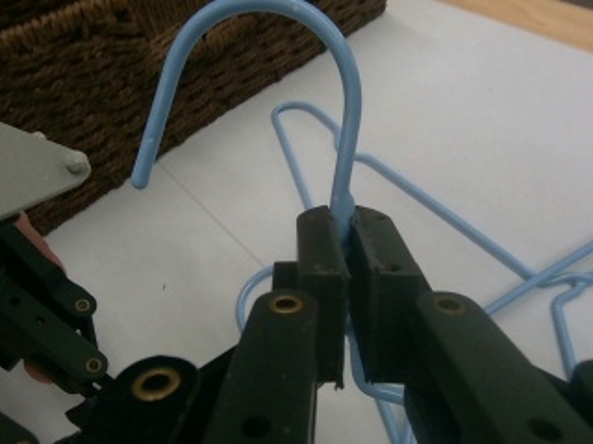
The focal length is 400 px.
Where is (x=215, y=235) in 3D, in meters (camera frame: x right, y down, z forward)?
(-0.050, 0.009, 0.253)

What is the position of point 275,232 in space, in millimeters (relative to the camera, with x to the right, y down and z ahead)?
(-13, 6, 249)

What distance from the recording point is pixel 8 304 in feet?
0.440

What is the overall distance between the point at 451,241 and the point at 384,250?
0.163 m

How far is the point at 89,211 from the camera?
277mm

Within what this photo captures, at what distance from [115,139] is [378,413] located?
0.228 metres

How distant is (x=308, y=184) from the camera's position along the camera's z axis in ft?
0.878

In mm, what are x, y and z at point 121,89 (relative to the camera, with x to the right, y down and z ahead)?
(-109, -82, 251)

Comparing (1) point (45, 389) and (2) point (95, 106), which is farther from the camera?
(2) point (95, 106)

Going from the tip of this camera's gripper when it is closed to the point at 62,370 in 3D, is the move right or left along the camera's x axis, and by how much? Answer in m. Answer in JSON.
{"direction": "left", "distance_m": 0.095}

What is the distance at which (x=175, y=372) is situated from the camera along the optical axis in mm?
58

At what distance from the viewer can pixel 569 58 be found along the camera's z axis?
0.997 ft

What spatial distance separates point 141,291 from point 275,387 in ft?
0.676

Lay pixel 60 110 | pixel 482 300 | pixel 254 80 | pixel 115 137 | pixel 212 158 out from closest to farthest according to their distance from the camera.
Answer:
pixel 482 300
pixel 60 110
pixel 115 137
pixel 212 158
pixel 254 80

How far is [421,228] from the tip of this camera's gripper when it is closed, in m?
0.140

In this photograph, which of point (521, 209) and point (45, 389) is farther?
point (521, 209)

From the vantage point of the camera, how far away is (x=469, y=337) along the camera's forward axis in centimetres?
6.1

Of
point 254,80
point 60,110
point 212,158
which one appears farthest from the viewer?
point 254,80

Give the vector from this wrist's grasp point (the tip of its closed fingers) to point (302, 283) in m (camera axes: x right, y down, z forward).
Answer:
(-0.010, 0.005, -0.036)

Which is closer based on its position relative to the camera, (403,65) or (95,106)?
(95,106)

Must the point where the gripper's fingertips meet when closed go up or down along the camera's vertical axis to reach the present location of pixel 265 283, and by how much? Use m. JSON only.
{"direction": "down", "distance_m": 0.029}

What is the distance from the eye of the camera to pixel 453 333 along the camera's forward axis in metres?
0.061

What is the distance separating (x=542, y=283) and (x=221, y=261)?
0.176 m

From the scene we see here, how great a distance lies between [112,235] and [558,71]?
34.2cm

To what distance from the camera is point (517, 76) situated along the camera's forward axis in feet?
0.985

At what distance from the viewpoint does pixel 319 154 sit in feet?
0.923

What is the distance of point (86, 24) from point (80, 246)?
5.22 inches
